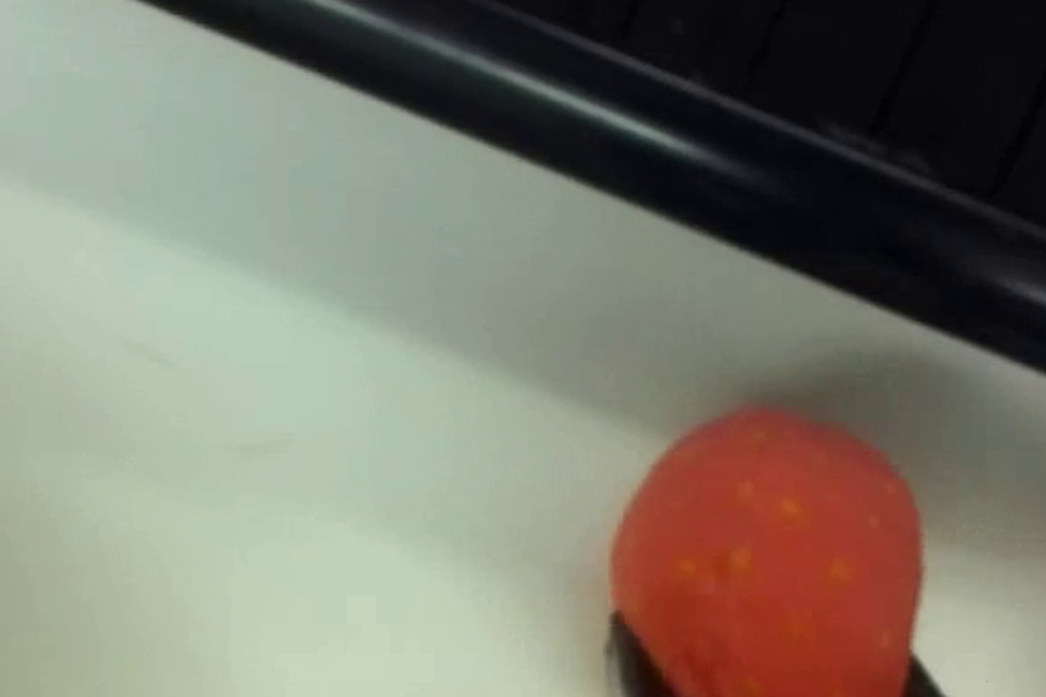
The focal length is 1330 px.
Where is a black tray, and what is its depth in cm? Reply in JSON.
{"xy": [583, 115], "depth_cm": 14.9}
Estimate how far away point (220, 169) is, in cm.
18.2
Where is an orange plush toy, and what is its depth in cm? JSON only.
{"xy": [774, 507], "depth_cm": 15.2}
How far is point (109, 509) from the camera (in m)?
0.19
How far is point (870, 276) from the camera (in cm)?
15.1
